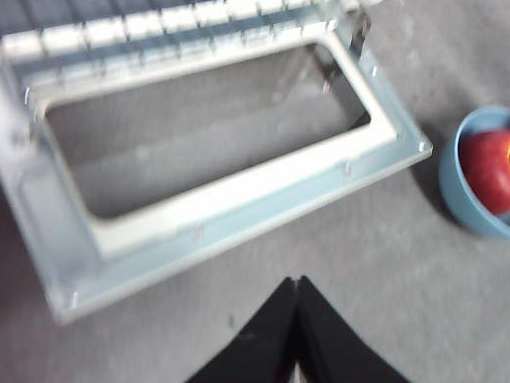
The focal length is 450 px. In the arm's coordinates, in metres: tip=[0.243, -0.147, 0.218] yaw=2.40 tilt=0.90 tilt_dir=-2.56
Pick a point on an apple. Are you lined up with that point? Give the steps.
Apple: at (501, 167)
Going straight down, the gripper lands at: (206, 371)
Error right in the picture ~ 0.221 m
Error up in the picture ~ 0.155 m
Picture right, in the arm's axes = (cos(yaw), sin(yaw)) = (cos(2.40), sin(2.40)) = (-0.737, 0.675)
Picture up, in the arm's axes = (-sin(yaw), cos(yaw)) = (-0.675, -0.737)
Move = error right * picture right + error up * picture up = 0.221 * (-0.737, 0.675) + 0.155 * (-0.675, -0.737) = (-0.268, 0.035) m
Target = tip + move = (0.243, -0.147) + (-0.268, 0.035) = (-0.025, -0.112) m
Distance to move = sqrt((-0.268)**2 + 0.035**2) = 0.270 m
Lined up (within 0.02 m)? 0.270 >= 0.02, so no
